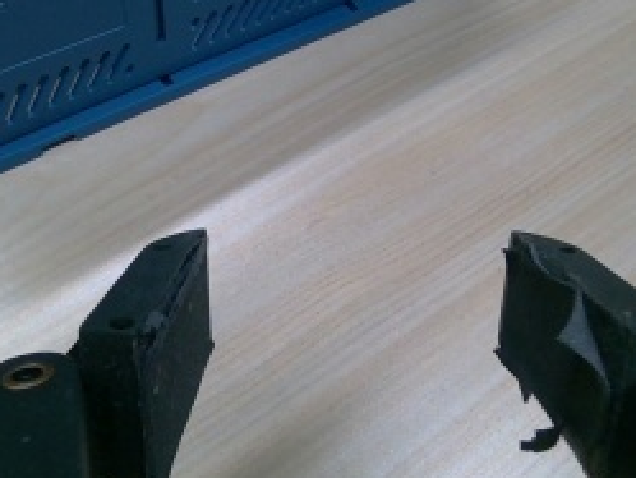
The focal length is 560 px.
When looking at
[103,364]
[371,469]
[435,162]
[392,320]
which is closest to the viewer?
[103,364]

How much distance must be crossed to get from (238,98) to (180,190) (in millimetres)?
43

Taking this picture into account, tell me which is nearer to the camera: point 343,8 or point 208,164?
point 208,164

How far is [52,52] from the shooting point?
153 mm

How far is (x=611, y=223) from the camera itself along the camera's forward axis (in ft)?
0.658

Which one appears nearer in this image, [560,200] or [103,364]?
[103,364]

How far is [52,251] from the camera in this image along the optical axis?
0.527ft

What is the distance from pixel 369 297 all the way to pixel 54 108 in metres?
0.112

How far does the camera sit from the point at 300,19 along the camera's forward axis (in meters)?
0.210

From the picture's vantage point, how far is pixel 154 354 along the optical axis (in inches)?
2.82

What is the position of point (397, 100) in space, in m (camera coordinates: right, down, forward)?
(0.030, -0.052, 0.210)

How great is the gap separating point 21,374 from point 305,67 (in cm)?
16.7

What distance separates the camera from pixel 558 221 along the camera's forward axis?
0.647 ft

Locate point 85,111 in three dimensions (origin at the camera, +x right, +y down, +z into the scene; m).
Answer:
(-0.075, -0.041, 0.177)

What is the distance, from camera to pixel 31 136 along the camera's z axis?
0.169m

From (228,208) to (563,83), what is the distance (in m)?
0.150

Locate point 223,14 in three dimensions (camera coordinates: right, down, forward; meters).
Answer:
(-0.031, -0.074, 0.184)

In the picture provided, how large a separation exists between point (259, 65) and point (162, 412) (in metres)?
0.158

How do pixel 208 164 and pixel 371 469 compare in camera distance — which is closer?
pixel 371 469

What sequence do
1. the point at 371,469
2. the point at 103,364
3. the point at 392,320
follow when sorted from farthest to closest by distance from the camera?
the point at 392,320 > the point at 371,469 > the point at 103,364

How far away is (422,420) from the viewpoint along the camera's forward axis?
157 millimetres

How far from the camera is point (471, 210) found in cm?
19.3

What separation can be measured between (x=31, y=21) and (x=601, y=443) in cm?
15.5
